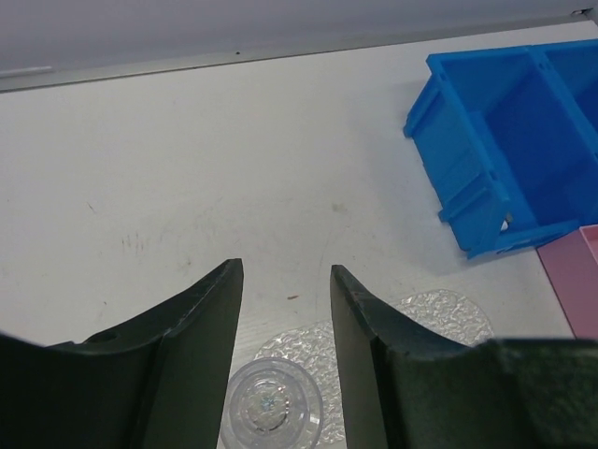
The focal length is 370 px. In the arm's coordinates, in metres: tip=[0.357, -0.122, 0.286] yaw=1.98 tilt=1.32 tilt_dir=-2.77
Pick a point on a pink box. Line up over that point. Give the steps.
Pink box: at (570, 257)
Spot straight below the gripper: (260, 350)
Gap right in the picture ~ 0.359 m
Gap up in the picture ~ 0.107 m
Picture right, in the arm's axes = (cos(yaw), sin(yaw)) = (cos(1.98), sin(1.98)) = (-0.398, 0.917)
Picture up, in the arm's axes = (-sin(yaw), cos(yaw)) = (-0.917, -0.398)
Move = gap right * picture right + gap up * picture up = 0.359 * (-0.398, 0.917) + 0.107 * (-0.917, -0.398) = (-0.241, 0.287) m
New position = tip + move = (0.357, -0.122) + (-0.241, 0.287) = (0.116, 0.165) m
Distance to move = sqrt((-0.241)**2 + 0.287**2) = 0.375 m
Lined up before the move (within 0.02 m)? 0.375 >= 0.02, so no
